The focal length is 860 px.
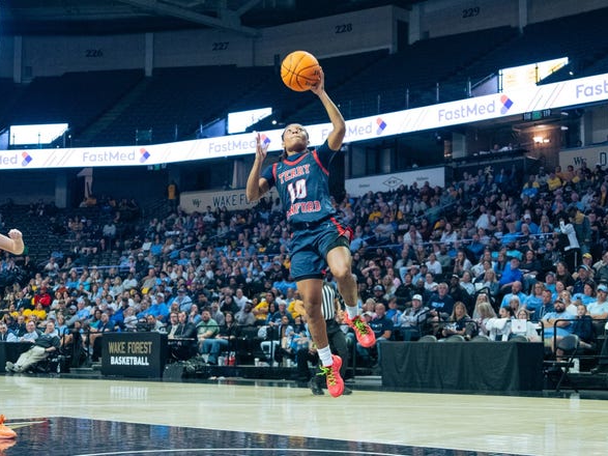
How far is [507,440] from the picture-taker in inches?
232

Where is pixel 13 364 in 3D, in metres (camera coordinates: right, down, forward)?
(-6.45, 3.03, 19.21)

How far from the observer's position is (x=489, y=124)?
29.2 m

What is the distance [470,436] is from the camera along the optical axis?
6166mm

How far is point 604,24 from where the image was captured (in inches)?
1115

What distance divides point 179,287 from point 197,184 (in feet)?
50.0

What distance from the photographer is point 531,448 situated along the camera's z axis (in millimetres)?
5513

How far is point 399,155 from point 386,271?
1273cm

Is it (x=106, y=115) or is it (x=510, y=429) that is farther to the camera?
(x=106, y=115)

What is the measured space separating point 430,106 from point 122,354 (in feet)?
41.0

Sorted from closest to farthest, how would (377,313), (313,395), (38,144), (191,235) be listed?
(313,395)
(377,313)
(191,235)
(38,144)

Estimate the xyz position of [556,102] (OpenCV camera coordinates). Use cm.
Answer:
(656, -327, 2238)

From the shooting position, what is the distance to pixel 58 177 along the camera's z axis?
3793 cm

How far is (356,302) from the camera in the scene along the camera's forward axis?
7.85 metres

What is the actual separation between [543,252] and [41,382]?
9.98m

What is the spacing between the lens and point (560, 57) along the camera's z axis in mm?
26704

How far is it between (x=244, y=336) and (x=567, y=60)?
14.8m

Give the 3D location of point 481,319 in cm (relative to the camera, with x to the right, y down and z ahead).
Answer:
(279, 145, 1361)

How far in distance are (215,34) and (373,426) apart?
115 ft

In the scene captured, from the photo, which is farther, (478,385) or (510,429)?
(478,385)

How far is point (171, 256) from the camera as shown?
27336 millimetres

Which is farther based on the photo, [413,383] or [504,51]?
[504,51]

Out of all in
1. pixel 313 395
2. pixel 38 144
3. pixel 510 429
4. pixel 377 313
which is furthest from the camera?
pixel 38 144
